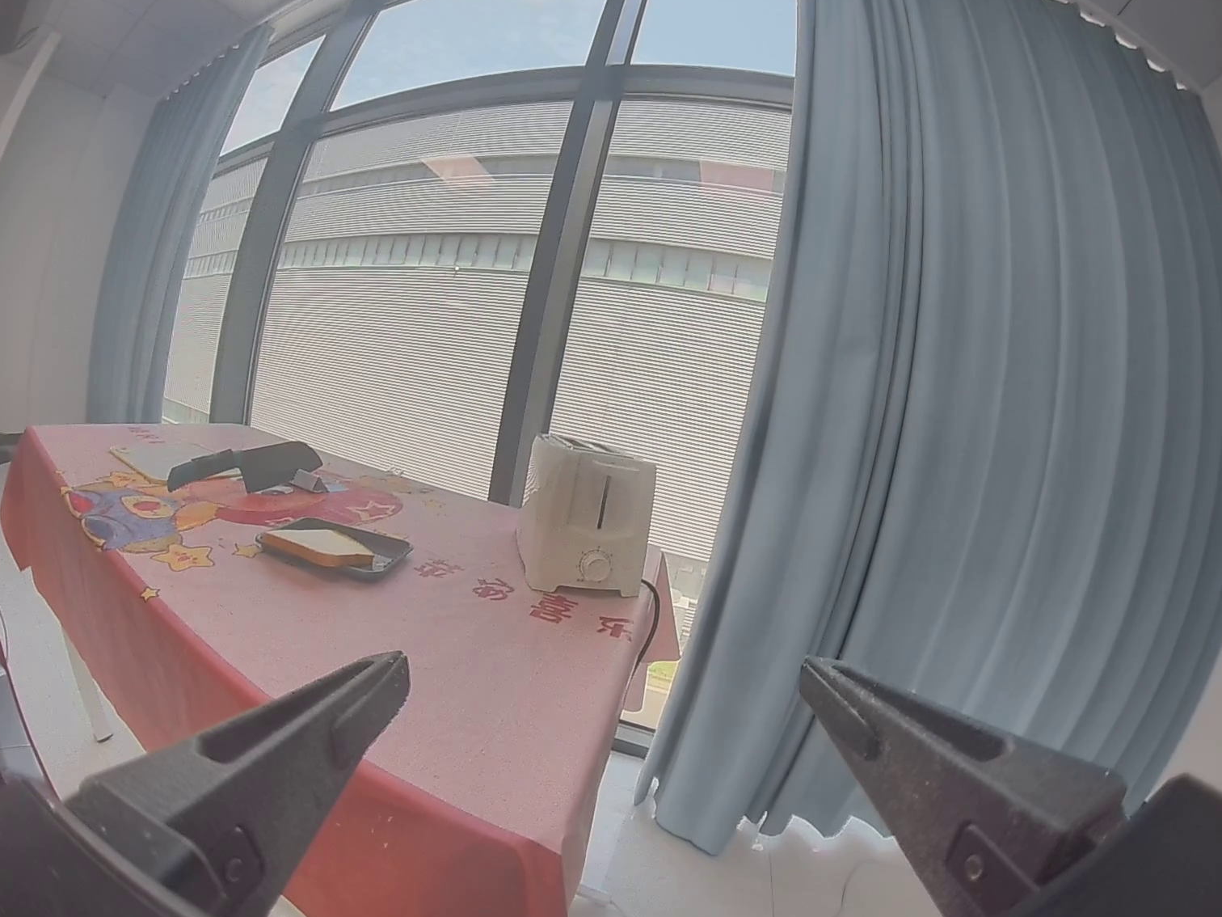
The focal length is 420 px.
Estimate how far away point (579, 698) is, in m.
0.274
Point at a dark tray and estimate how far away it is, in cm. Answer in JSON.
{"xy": [389, 552], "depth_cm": 42.6}
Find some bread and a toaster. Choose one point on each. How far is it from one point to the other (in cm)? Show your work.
Bread: at (325, 547), depth ≈ 35.4 cm
Toaster: at (583, 530), depth ≈ 45.0 cm
Difference across the image ≈ 24.8 cm
Depth difference = 45.0 - 35.4 = 9.6 cm
Total distance = sqrt(difference across the image^2 + depth difference^2) = sqrt(24.8^2 + 9.6^2) = 26.6 cm
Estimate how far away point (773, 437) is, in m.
0.775
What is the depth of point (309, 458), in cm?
60.9
